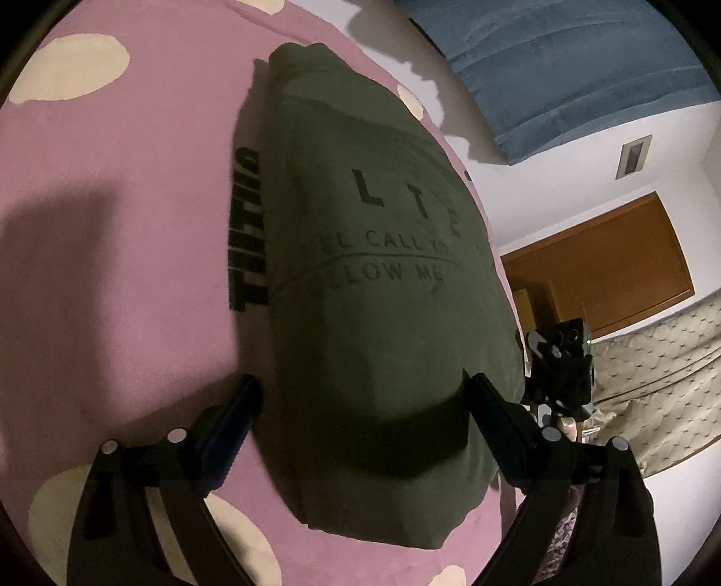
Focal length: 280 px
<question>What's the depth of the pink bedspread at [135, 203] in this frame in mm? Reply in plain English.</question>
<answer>The estimated depth of the pink bedspread at [135, 203] from the camera is 88 millimeters.</answer>
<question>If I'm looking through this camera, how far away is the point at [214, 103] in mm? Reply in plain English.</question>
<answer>From where the picture was taken, the point at [214, 103] is about 131 millimeters away.</answer>
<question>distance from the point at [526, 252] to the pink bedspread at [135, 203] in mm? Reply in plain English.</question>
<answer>The 3D distance between the point at [526, 252] and the pink bedspread at [135, 203] comes to 1971 millimeters.</answer>
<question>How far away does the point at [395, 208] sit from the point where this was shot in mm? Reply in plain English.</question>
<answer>The range from the camera to the point at [395, 208] is 129 millimeters.</answer>
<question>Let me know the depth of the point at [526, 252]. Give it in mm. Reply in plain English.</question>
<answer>The distance between the lens and the point at [526, 252] is 1619 millimeters.</answer>
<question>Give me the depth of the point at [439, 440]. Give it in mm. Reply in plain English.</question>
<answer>The distance from the camera to the point at [439, 440] is 103 millimeters.</answer>
